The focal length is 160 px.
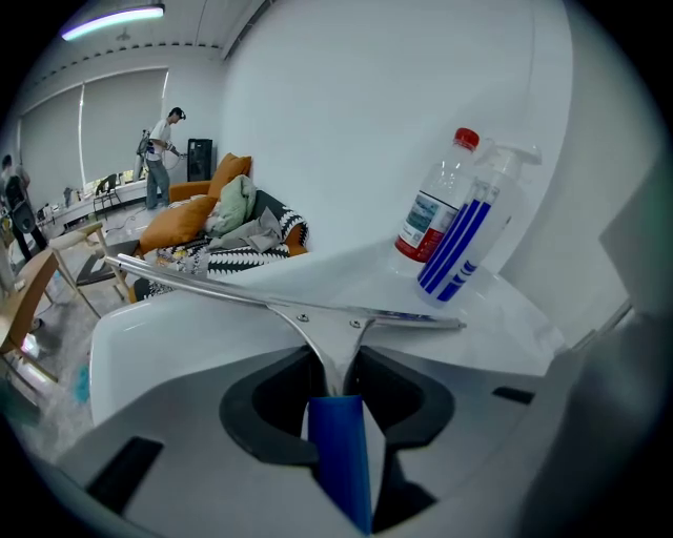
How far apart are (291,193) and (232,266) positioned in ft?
1.45

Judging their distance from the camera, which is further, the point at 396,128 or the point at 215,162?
the point at 215,162

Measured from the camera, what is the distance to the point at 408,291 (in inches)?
8.46

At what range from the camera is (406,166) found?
33.7 cm

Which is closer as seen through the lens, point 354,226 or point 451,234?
point 451,234

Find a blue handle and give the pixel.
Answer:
[339, 453]

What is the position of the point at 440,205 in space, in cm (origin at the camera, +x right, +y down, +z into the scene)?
(13.1, -8.0, 17.3)

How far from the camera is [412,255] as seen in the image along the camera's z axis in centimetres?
22.1

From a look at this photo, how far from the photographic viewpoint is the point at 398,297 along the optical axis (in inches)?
7.91

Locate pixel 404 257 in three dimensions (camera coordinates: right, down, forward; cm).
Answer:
(10.4, -1.6, 23.2)

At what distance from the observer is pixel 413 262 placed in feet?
0.73

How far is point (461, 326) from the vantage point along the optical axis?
0.15 metres

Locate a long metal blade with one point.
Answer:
(284, 301)

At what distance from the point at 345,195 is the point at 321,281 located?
0.41 metres

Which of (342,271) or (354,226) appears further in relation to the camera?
(354,226)

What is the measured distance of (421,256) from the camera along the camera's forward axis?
214 millimetres

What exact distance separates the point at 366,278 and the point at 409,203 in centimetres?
27.4

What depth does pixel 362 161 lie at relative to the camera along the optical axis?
416 millimetres

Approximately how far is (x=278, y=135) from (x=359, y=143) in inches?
22.45
